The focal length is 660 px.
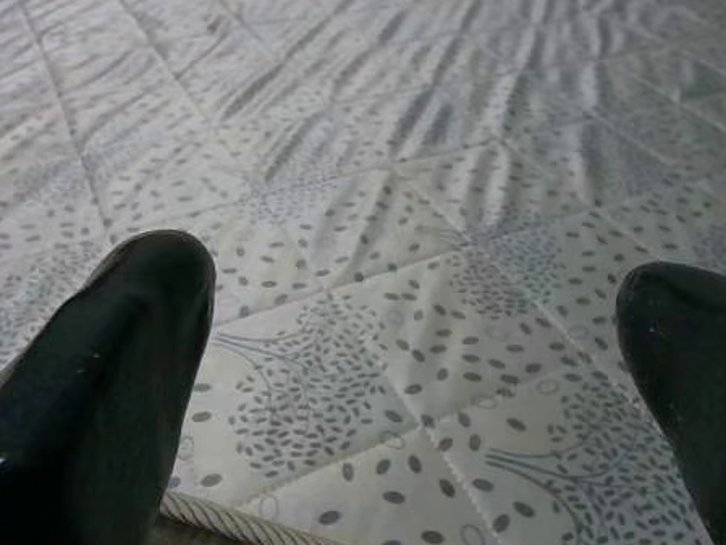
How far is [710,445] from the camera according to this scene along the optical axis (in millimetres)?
78

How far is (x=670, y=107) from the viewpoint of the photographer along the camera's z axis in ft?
1.840

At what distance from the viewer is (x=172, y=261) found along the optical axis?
0.092 m

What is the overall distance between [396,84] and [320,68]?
2.91 inches

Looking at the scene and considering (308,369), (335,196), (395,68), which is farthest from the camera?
(395,68)

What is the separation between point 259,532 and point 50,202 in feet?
0.912

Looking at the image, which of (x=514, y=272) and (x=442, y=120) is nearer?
(x=514, y=272)

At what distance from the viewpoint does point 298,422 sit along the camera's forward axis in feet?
1.017

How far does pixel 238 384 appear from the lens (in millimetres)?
326

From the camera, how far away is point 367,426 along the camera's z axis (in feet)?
1.014

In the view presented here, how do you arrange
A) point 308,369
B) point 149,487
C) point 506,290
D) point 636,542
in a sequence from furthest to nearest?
point 506,290 > point 308,369 > point 636,542 > point 149,487

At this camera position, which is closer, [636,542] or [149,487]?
[149,487]

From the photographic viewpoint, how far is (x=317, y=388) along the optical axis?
324 millimetres

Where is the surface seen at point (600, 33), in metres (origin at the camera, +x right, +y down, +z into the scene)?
(0.255, -0.257, 0.684)

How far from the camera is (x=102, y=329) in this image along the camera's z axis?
7.1 centimetres

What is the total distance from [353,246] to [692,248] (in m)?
0.219

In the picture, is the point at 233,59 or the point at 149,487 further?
the point at 233,59

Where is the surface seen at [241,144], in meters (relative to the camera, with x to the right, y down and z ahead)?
(-0.092, -0.097, 0.493)

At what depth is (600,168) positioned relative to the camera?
18.98 inches

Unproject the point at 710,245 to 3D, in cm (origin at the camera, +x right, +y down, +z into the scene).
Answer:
(22.6, -1.8, 41.9)

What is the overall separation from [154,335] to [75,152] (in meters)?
0.454

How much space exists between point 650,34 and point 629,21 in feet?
0.124

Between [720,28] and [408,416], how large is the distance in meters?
0.645
